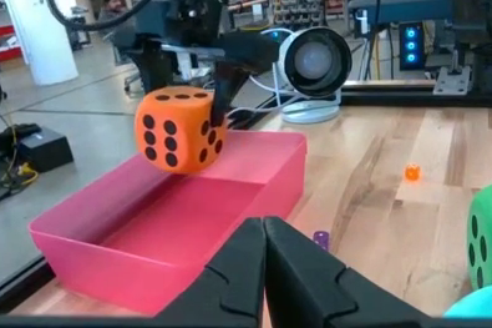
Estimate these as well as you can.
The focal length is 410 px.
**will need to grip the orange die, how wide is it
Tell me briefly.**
About 3.9 inches.

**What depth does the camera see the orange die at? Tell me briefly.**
15.6 inches or so.

